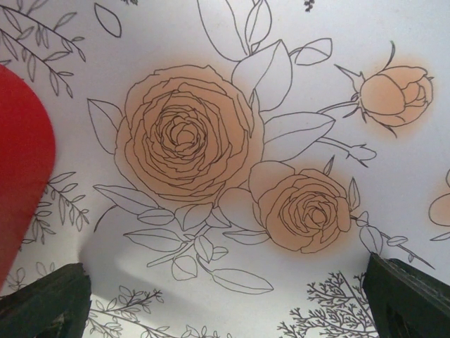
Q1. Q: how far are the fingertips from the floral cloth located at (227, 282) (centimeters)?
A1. Looks like 0.4 centimeters.

